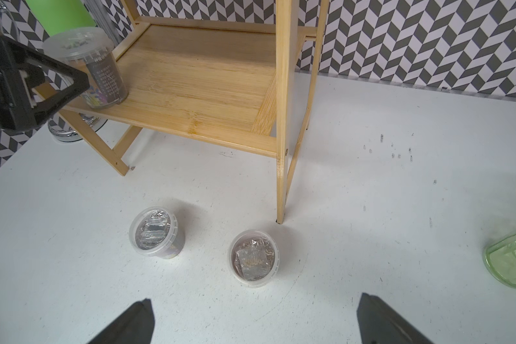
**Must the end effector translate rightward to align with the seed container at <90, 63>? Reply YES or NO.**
NO

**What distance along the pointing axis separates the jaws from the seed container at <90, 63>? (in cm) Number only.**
21.4

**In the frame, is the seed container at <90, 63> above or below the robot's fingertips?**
above

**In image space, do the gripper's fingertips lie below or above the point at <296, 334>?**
above

